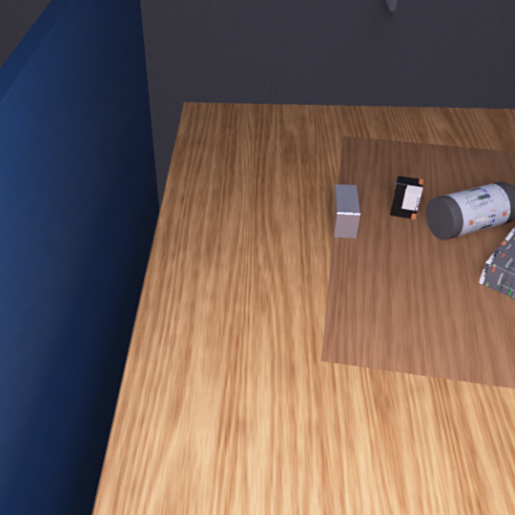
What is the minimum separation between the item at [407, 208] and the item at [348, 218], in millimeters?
50
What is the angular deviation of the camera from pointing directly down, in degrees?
49
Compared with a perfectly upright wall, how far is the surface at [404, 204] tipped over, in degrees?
0
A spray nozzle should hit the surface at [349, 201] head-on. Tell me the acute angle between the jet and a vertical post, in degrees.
0
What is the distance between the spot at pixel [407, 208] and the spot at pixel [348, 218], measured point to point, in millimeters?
100
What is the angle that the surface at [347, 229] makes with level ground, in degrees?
90
